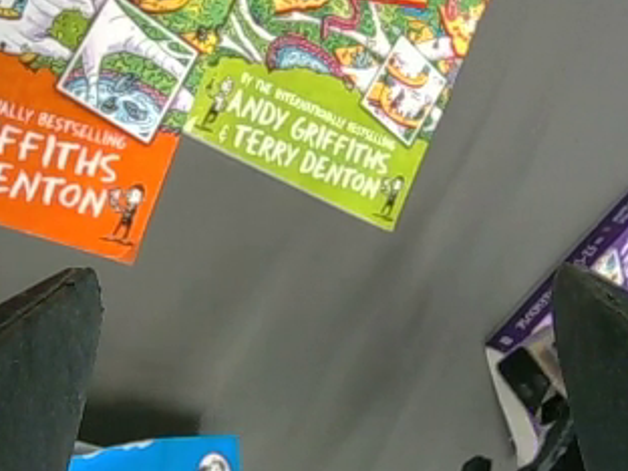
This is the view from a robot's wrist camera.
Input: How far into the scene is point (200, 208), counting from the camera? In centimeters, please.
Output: 34.7
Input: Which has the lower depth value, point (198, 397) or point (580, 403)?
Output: point (580, 403)
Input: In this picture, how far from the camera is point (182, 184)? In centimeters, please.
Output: 33.7
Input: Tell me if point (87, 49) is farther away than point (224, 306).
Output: No
